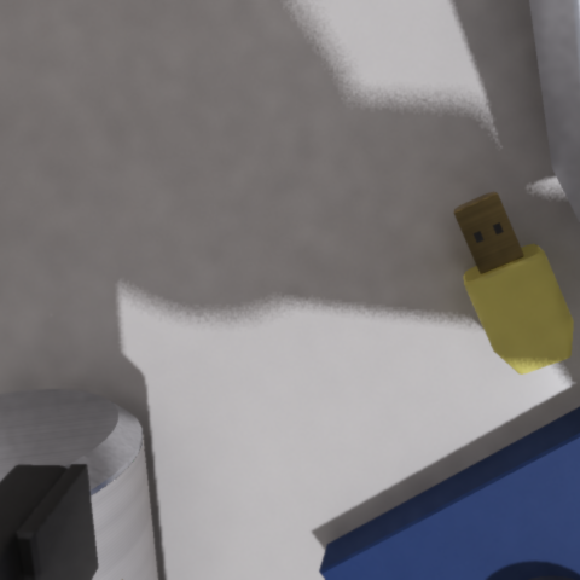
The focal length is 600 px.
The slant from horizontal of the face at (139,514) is 81°.
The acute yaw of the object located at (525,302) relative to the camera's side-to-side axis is 63°.
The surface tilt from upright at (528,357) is 72°.
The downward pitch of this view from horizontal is 70°.
